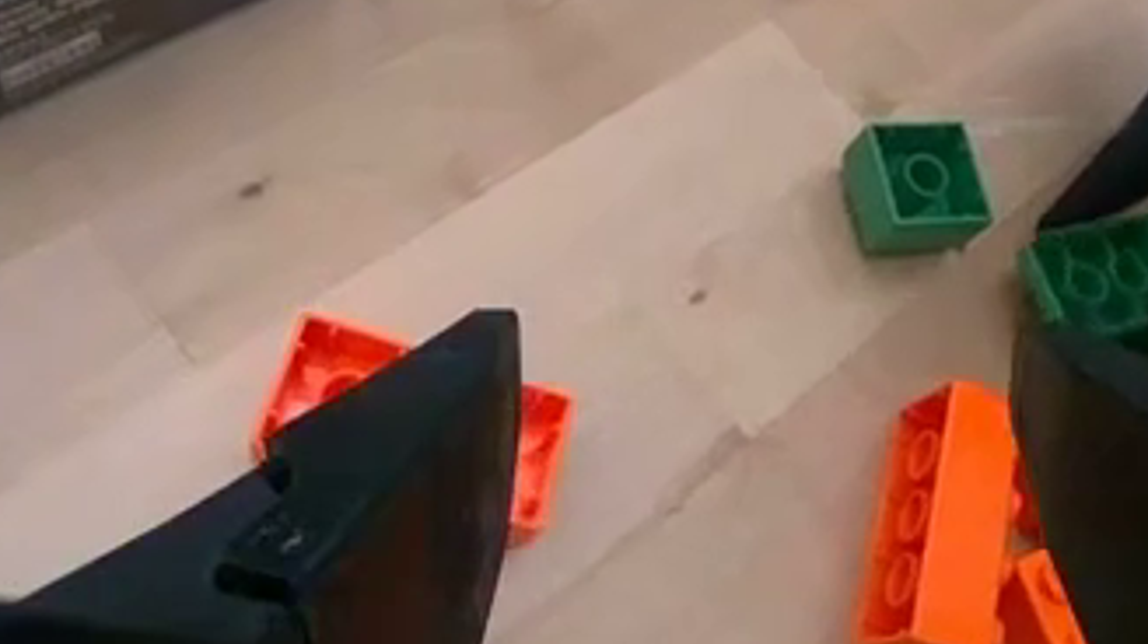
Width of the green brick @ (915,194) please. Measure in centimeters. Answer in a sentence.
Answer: The physical width of the green brick @ (915,194) comes out to 4 centimeters.
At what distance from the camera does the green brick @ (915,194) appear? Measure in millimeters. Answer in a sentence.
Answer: The range from the camera to the green brick @ (915,194) is 323 millimeters.
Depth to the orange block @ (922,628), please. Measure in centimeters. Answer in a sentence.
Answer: From the viewpoint of this photo, the orange block @ (922,628) is 25 centimeters away.
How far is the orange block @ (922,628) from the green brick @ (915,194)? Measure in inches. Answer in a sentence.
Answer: The real-world distance between the orange block @ (922,628) and the green brick @ (915,194) is approximately 5 inches.
